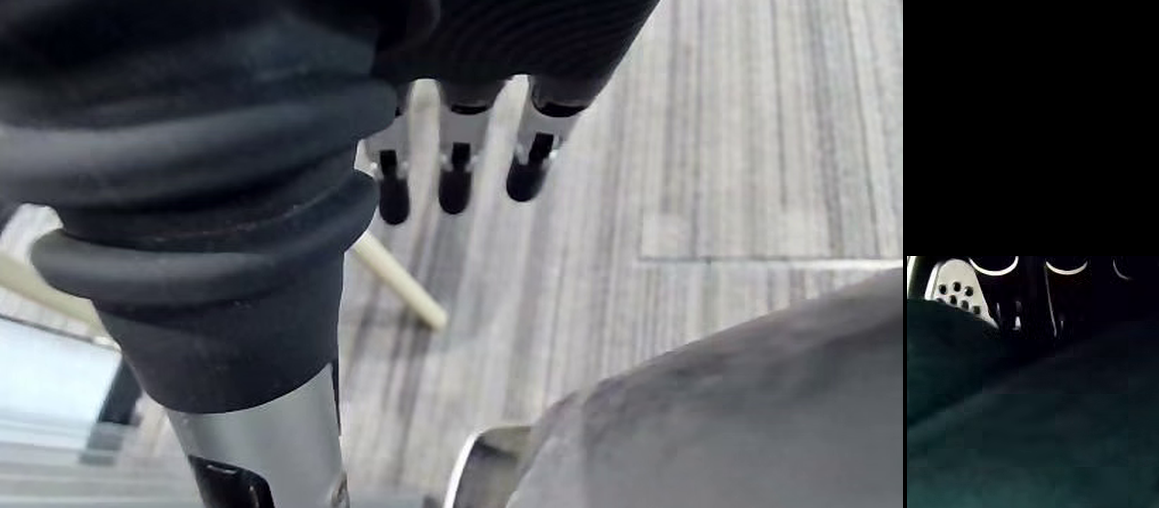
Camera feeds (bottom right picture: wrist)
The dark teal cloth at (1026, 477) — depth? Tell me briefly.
Close to 2.1 inches.
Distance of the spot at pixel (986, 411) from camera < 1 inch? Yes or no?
No.
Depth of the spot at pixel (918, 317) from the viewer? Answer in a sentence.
I'd estimate 2.9 inches.
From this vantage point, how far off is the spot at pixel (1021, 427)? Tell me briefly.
About 2.3 inches from the camera.
